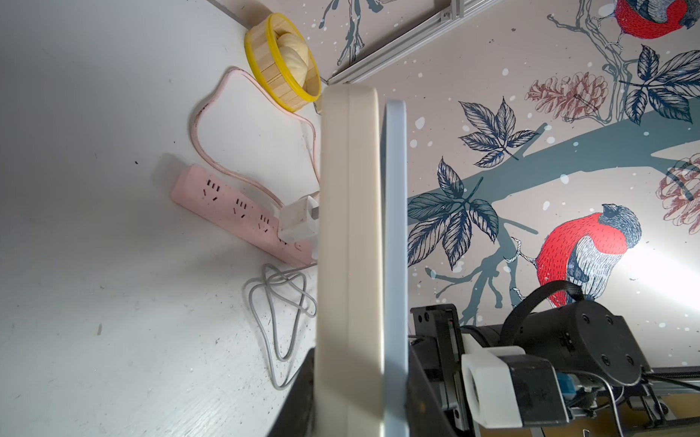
Q1. What's the distance to the surface at (569, 114) from the camera position?
A) 31 centimetres B) 65 centimetres C) 137 centimetres
A1. B

Q2. Given the surface at (284, 237) and the surface at (457, 261), return the one closer to the camera.
A) the surface at (457, 261) B) the surface at (284, 237)
A2. B

Q3. What's the distance between the surface at (452, 100) and the surface at (457, 261)?
A) 29 centimetres B) 46 centimetres
A3. B

